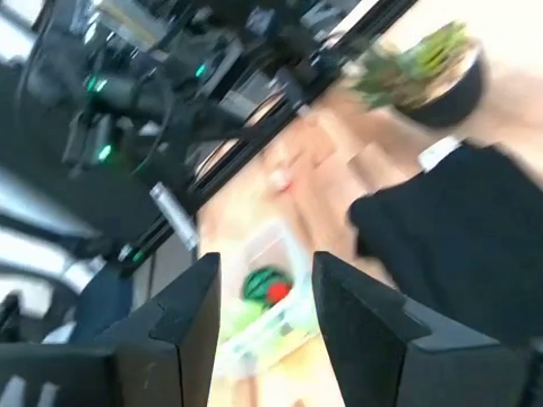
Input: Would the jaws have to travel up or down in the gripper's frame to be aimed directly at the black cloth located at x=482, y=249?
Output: down
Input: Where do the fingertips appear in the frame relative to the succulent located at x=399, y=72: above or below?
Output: below
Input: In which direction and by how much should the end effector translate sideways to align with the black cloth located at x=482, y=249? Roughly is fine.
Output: right by 19cm
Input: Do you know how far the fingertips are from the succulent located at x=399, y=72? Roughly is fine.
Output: 36cm
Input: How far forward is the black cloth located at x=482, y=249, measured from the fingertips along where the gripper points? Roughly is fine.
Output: 17cm
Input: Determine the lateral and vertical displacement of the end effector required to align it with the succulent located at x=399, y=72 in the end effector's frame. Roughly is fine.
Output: right by 16cm and up by 5cm
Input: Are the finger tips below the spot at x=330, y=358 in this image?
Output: no
